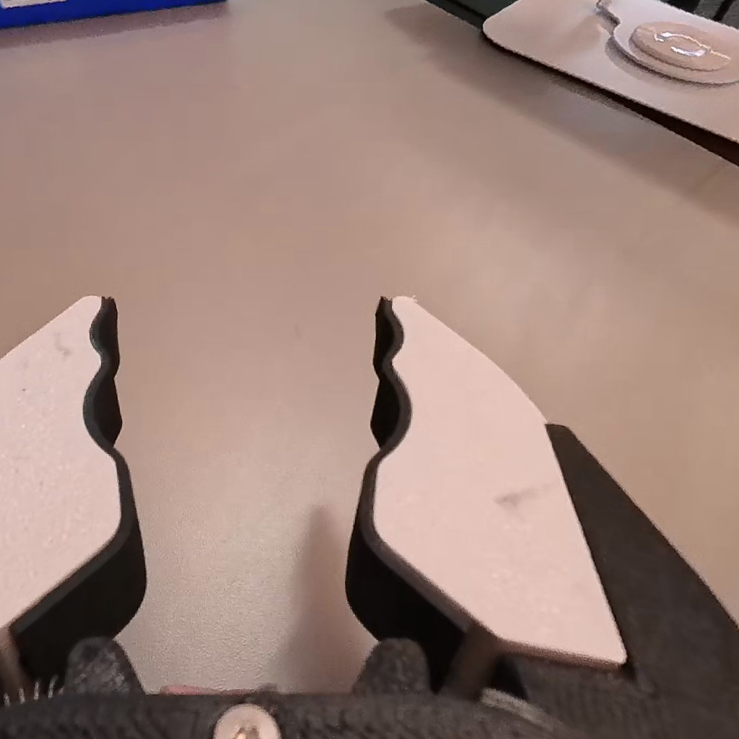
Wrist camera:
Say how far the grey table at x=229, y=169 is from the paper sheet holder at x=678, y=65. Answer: Looks like 0.312 metres.
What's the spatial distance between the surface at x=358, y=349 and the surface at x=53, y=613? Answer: It's about 0.173 metres.
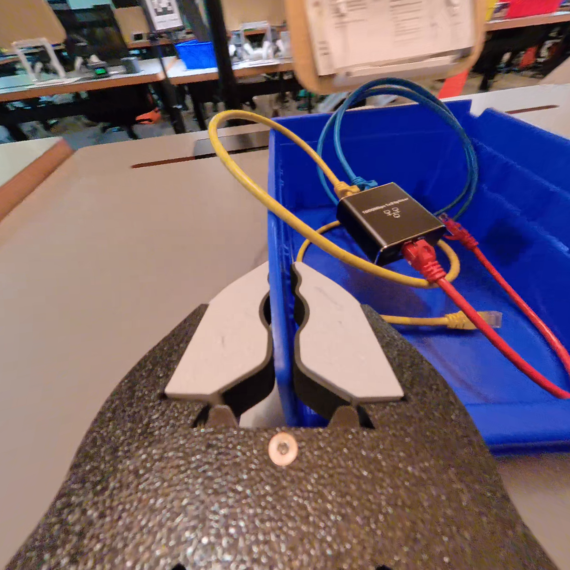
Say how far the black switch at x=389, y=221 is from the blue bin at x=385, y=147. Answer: Looks like 0.165 metres.
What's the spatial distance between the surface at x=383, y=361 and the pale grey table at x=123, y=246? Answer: It's about 0.327 metres.
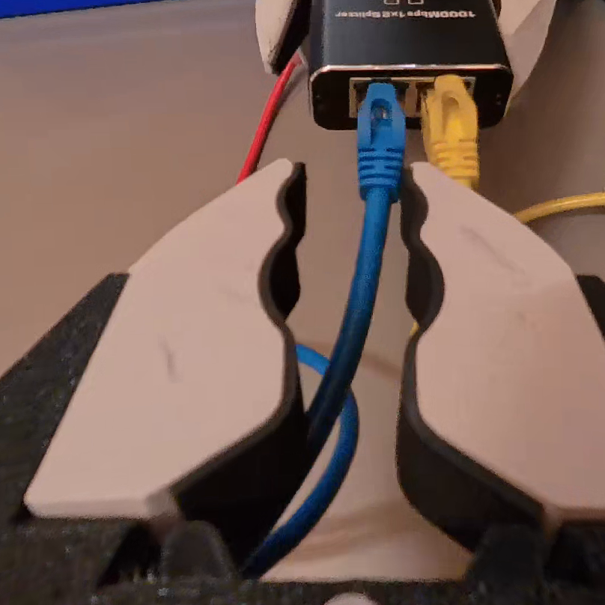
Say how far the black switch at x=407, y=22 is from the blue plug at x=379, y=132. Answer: Looks like 0.036 metres.
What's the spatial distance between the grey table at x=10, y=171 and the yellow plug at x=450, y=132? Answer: It's about 0.292 metres.
